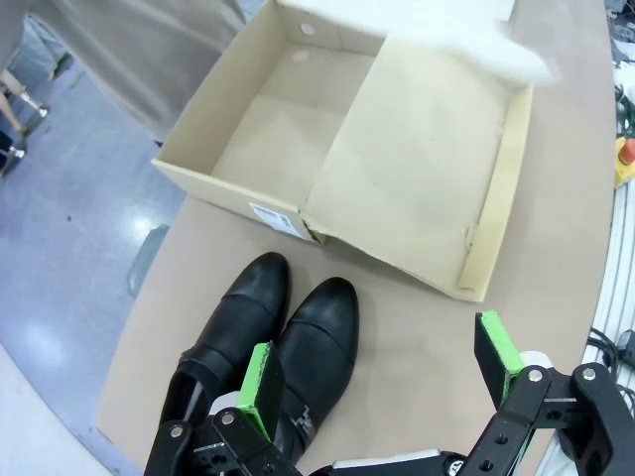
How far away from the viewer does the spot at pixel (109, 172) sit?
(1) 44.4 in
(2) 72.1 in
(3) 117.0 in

(2)

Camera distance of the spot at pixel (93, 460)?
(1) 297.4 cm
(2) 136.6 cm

(2)

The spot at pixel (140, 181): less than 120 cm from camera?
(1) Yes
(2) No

(2)

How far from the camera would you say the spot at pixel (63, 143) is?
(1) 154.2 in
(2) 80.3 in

(2)

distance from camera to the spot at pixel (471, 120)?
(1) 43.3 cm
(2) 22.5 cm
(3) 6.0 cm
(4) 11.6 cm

(1)

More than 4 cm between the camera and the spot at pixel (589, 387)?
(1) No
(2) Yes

(2)

